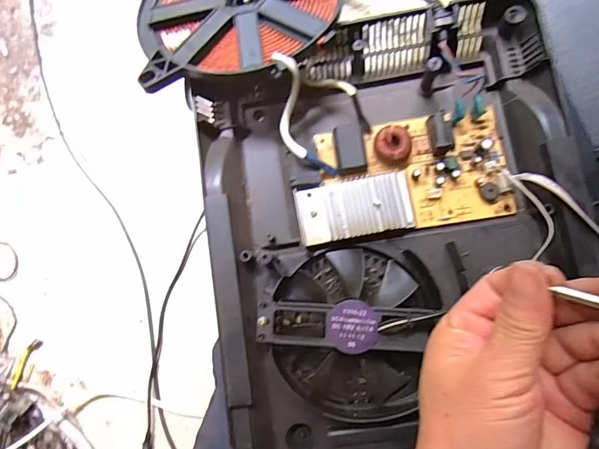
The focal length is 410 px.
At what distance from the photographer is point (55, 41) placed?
921 mm

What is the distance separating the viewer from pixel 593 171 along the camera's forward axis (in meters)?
0.329

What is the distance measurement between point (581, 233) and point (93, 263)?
83.5 cm

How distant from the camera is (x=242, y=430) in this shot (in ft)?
0.957

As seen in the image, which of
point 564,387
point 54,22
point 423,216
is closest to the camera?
point 564,387

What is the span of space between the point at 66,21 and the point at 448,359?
3.533ft

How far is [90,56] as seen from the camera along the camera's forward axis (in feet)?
3.076

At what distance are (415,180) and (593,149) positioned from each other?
0.142m

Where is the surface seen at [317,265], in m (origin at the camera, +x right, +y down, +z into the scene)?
(0.015, 0.033, 0.336)

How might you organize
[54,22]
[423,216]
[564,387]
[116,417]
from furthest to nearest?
[54,22]
[116,417]
[423,216]
[564,387]

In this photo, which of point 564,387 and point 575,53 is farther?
point 575,53

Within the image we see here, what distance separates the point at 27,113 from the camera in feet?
2.923

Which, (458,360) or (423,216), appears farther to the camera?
(423,216)

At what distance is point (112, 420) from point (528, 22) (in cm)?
90.2

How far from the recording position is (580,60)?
0.333m

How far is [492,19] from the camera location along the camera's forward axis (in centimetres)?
33.2

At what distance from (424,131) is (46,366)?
85.1 centimetres

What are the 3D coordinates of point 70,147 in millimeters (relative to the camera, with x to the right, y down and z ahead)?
(-483, -163, 871)

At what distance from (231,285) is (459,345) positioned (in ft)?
0.521

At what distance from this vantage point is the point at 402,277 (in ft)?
1.036

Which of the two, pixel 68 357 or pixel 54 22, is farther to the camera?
pixel 54 22

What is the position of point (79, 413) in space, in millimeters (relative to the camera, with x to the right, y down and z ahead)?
(-425, 366, 799)

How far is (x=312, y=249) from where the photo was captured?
1.050ft
